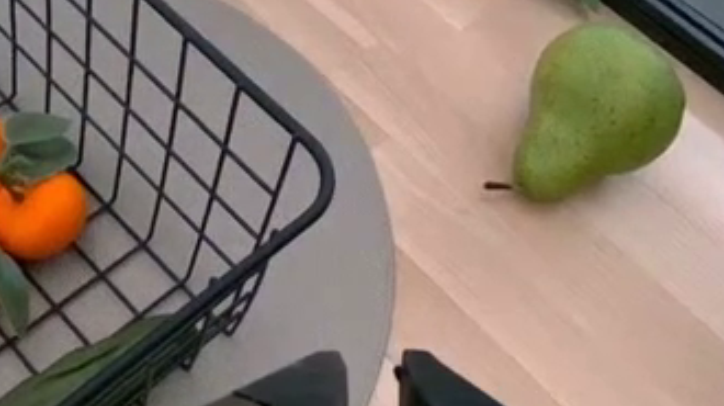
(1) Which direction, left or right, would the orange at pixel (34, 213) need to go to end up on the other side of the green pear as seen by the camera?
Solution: right
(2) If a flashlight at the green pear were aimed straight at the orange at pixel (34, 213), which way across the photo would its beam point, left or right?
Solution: left
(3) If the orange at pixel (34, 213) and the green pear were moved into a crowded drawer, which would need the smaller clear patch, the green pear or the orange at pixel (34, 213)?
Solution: the orange
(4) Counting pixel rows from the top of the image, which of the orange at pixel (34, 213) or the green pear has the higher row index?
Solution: the orange
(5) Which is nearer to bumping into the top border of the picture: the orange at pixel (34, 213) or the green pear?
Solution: the green pear
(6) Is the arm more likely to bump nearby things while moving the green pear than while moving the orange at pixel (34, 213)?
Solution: yes
